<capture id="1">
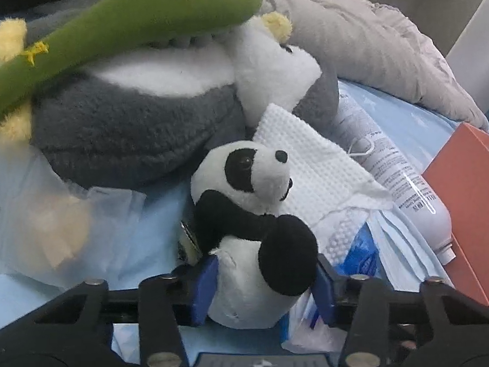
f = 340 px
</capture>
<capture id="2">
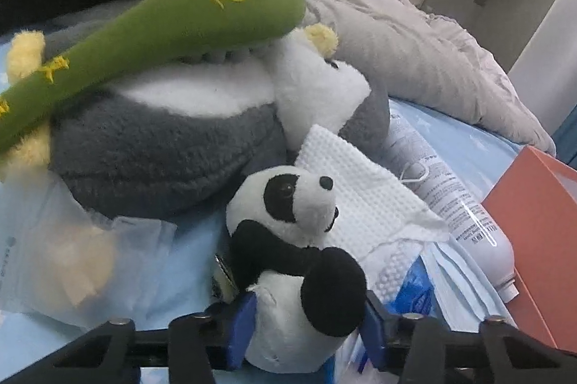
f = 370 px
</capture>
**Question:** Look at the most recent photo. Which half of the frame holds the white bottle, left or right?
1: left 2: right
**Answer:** 2

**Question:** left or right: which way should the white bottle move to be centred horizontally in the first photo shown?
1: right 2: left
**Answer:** 2

